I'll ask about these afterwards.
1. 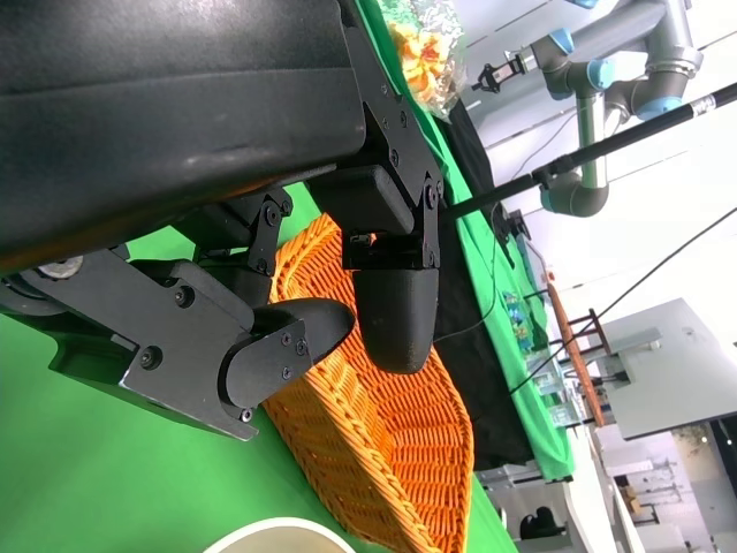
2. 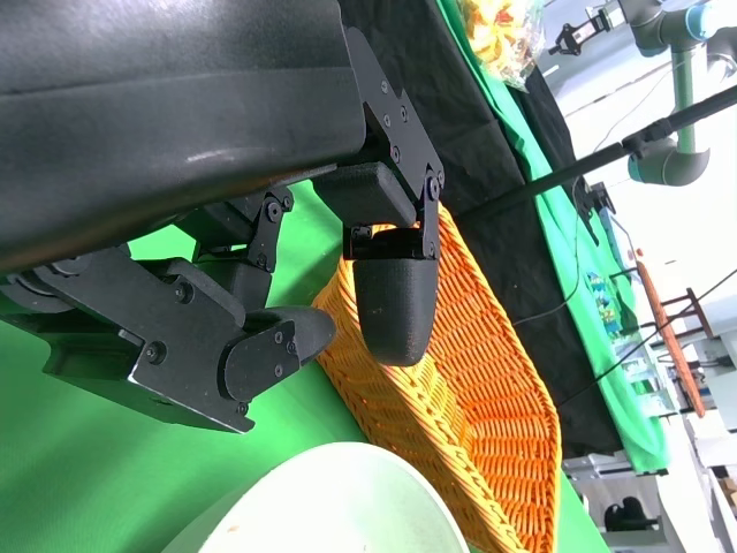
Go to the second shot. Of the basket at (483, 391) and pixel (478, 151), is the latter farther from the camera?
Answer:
yes
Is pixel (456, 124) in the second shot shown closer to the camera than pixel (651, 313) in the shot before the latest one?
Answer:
yes
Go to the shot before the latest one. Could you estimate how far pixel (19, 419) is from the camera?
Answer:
0.208 meters
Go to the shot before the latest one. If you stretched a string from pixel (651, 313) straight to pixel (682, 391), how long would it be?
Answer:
0.362 meters
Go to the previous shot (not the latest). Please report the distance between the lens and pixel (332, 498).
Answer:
0.359 meters
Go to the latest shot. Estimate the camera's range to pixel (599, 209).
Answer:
1.505 meters
